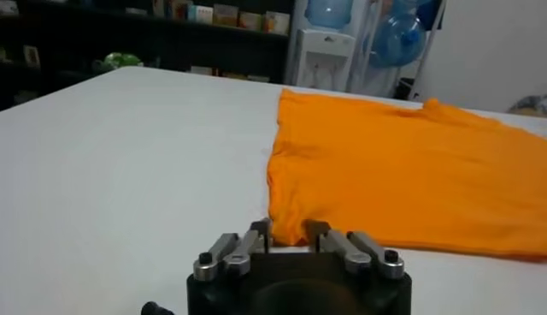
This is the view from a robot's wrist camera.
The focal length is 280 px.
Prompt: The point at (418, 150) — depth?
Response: It's roughly 16.2 in from the lens.

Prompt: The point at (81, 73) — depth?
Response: It's roughly 67.0 in from the lens.

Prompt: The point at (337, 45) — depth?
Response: It's roughly 60.6 in from the lens.

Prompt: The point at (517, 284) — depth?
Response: It's roughly 8.2 in from the lens.

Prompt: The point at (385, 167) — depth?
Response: It's roughly 13.6 in from the lens.

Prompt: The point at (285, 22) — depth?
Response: It's roughly 62.8 in from the lens.

